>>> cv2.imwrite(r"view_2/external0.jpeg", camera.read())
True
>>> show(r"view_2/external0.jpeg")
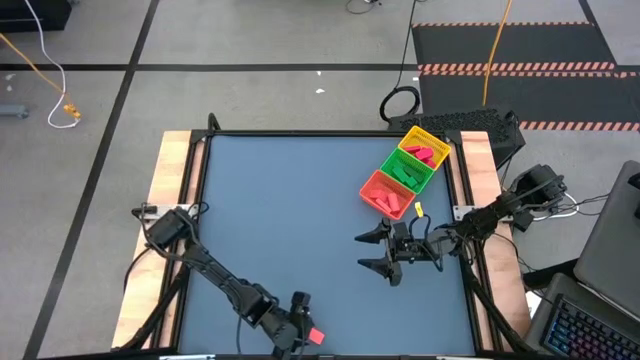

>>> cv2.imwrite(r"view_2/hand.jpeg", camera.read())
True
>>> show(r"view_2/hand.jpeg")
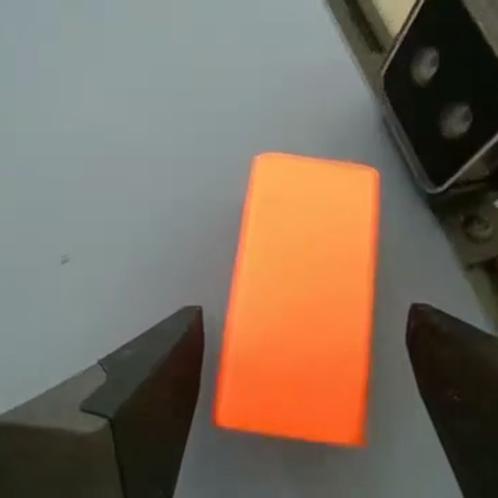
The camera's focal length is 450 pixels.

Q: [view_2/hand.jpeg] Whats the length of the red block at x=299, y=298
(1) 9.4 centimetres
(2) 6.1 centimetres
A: 2
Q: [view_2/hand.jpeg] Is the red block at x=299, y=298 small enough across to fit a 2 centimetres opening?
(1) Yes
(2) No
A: 2
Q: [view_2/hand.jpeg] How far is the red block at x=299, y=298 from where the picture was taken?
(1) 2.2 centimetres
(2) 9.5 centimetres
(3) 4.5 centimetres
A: 2
